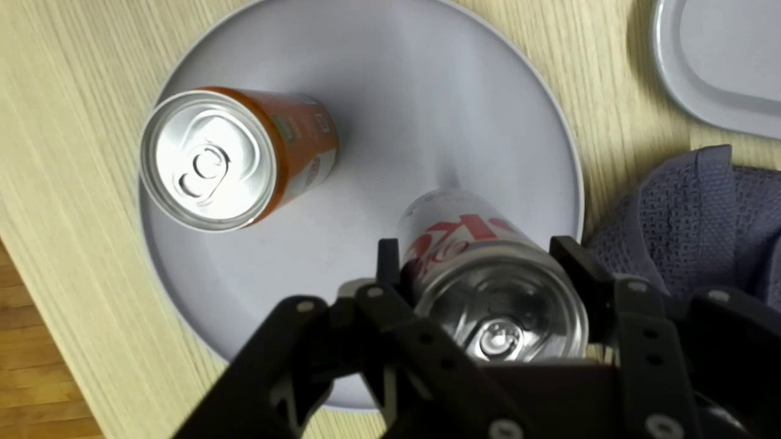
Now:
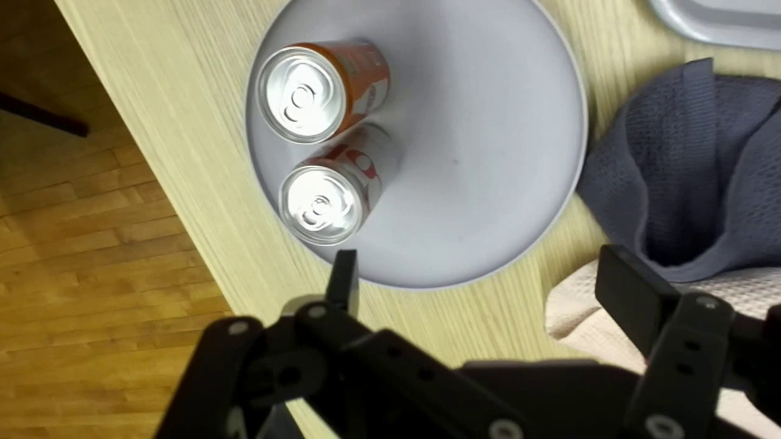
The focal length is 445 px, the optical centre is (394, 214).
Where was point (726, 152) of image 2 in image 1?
[744, 255]
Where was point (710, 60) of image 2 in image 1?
[728, 147]
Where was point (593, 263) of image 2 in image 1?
hidden
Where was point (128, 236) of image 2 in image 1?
[3, 301]
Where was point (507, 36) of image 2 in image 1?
[491, 99]
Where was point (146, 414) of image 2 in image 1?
out of view
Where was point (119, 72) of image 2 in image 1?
out of view
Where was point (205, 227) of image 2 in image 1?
[70, 317]
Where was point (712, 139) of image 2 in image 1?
[733, 240]
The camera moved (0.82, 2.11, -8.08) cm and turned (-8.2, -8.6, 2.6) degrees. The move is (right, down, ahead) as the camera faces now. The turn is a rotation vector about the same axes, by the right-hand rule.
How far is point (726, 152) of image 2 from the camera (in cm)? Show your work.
In image 1: (744, 255)
Lens distortion: small
Corrected for the turn = (744, 255) rotated by (8.2, 8.6, -2.6) degrees = (868, 172)
Shift in x = 868 - 726 = 142 px
Pixels from centre = 868 - 394 = 474 px
Depth = (focal length * move right - pixels from centre * move ahead) / shift = (445 * 0.82 - 474 * (-8.08)) / 142 = (364.9 - (-3829.92)) / 142 = 4194.82 / 142 = 29.5 cm
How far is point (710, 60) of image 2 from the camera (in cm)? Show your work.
In image 1: (728, 147)
Lens distortion: small
Corrected for the turn = (728, 147) rotated by (8.2, 8.6, -2.6) degrees = (858, 45)
Shift in x = 858 - 710 = 148 px
Pixels from centre = 858 - 394 = 464 px
Depth = (focal length * move right - pixels from centre * move ahead) / shift = (445 * 0.82 - 464 * (-8.08)) / 148 = (364.9 - (-3749.12)) / 148 = 4114.02 / 148 = 27.8 cm
